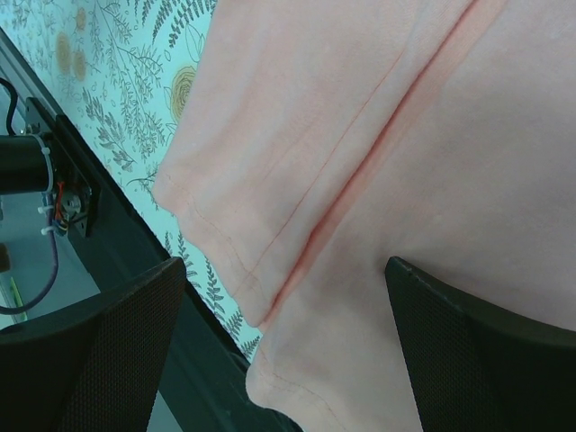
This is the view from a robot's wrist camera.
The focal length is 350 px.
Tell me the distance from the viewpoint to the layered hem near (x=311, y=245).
about 18.1 cm
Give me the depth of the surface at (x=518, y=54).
about 11.2 cm
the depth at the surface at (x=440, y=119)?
about 13.1 cm
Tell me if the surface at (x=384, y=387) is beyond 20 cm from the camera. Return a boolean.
false
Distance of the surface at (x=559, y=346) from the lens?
about 5.6 cm
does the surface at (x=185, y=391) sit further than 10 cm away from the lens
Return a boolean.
true
